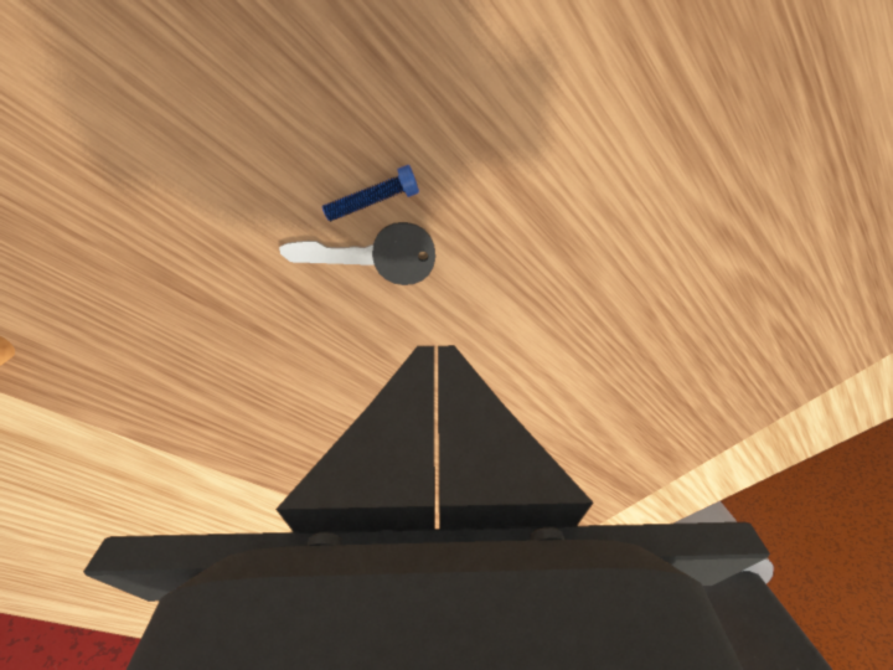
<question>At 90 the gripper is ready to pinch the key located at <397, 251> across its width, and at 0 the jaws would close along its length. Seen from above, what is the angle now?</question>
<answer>5°</answer>
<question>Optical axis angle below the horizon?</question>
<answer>58°</answer>
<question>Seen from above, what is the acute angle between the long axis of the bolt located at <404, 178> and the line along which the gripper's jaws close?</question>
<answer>20°</answer>
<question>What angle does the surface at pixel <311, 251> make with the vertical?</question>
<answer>90°</answer>
